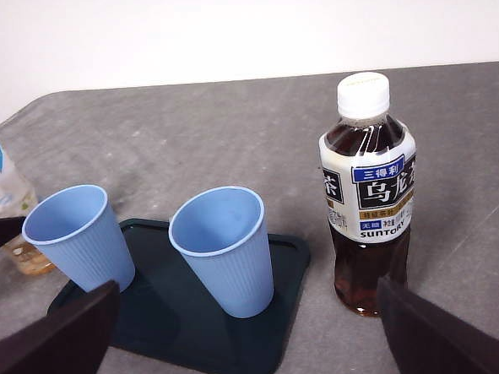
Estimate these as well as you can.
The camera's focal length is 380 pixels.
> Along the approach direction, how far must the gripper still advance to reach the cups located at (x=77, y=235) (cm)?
About 20.6 centimetres
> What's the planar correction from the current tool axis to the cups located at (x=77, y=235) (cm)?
Left 15.5 centimetres / down 8.3 centimetres
